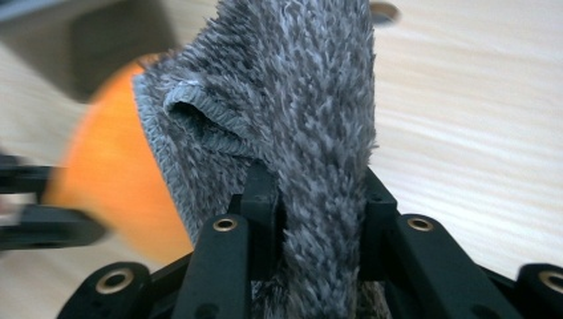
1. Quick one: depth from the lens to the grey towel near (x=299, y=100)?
Estimated at 7.1 centimetres.
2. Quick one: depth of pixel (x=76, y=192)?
Estimated at 14.1 centimetres.
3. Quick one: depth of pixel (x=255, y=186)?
Estimated at 8.0 centimetres.
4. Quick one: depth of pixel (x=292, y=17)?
Estimated at 7.1 centimetres.
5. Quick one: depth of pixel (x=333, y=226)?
Estimated at 7.0 centimetres.
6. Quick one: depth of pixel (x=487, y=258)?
Estimated at 17.6 centimetres.
